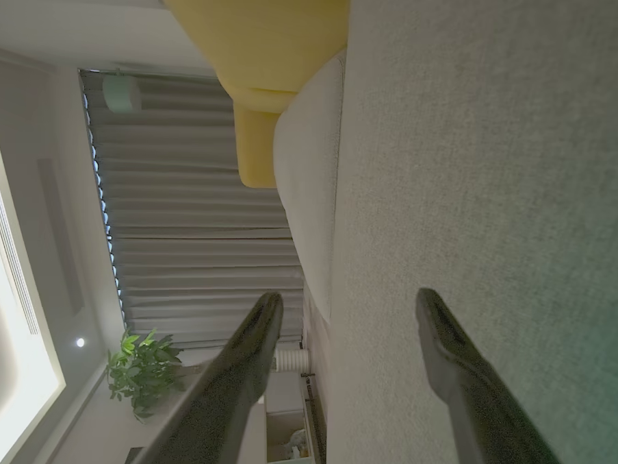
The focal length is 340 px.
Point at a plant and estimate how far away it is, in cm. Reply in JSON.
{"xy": [142, 370], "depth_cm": 321.2}
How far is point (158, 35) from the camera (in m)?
1.897
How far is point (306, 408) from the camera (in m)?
3.004
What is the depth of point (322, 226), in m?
0.675
